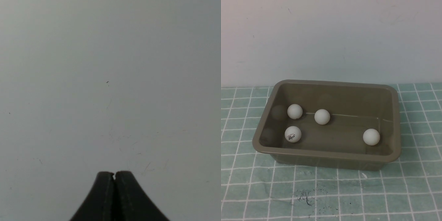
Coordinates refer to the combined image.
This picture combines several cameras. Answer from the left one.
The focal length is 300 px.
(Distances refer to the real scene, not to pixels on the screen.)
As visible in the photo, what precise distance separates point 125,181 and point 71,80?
56.7cm

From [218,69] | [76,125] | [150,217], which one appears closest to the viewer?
[150,217]

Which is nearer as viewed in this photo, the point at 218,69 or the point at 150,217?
the point at 150,217

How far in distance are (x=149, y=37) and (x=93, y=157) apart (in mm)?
288

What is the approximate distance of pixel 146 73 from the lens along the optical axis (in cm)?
60.0

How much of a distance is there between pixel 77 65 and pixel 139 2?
178mm

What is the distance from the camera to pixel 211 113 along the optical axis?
0.576m

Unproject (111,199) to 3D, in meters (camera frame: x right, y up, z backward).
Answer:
(0.000, -0.028, -0.094)

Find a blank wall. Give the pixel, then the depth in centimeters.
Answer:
(98,74), 63.3 centimeters

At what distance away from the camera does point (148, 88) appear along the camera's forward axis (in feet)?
1.982

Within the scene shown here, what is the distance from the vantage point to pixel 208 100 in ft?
1.882

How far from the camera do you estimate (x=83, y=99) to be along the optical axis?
0.655m

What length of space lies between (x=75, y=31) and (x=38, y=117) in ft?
0.720

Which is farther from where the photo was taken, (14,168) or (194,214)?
(14,168)

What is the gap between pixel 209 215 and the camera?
2.023 ft

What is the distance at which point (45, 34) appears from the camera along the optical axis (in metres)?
0.656

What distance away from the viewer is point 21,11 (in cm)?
66.5

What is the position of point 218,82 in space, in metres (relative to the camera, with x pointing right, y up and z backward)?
(0.201, 0.052, -0.563)
